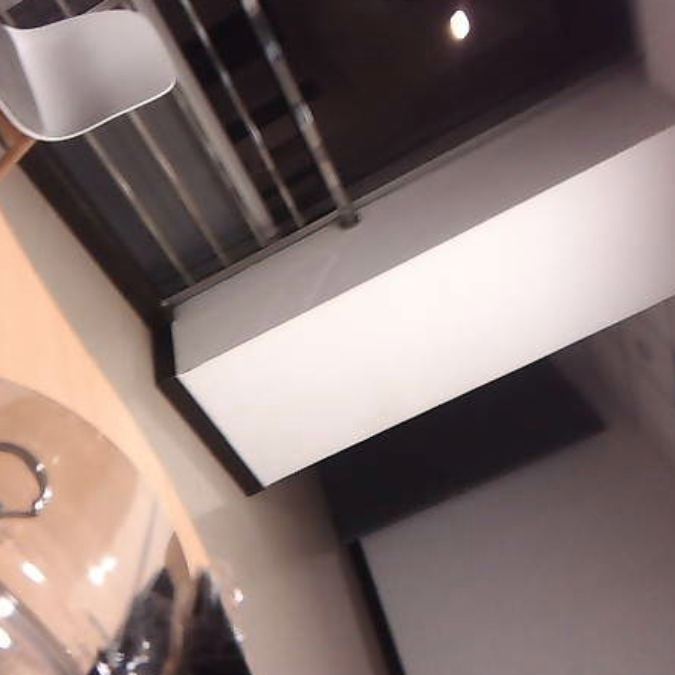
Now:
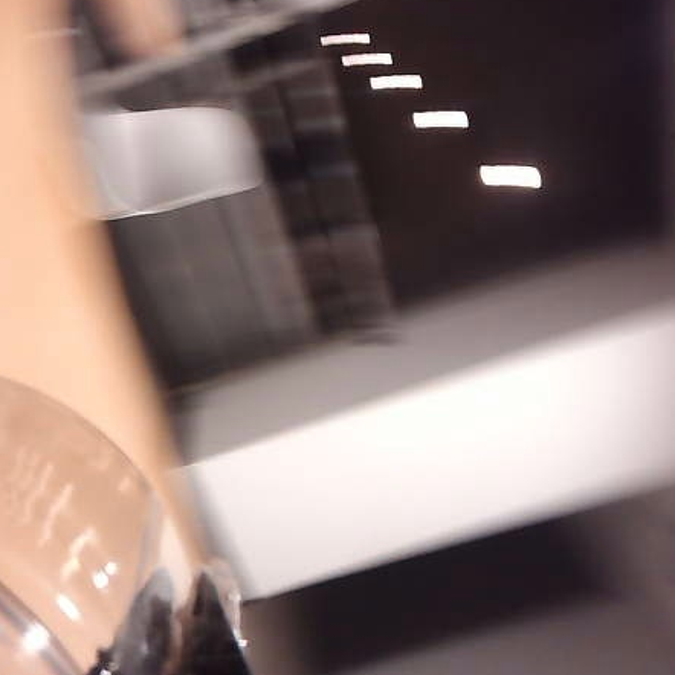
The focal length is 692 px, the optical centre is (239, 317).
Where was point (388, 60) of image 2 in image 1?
out of view
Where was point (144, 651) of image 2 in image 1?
on the gripper
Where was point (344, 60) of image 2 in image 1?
out of view
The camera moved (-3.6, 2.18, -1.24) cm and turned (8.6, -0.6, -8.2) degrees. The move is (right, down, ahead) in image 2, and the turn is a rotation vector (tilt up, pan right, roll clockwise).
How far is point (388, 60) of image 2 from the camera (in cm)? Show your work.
Match in image 1: out of view, so can't triangulate
Depth: about 273.5 cm
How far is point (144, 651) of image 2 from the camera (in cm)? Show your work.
Match in image 1: it moves with the camera, so can't triangulate
Depth: about 8.0 cm
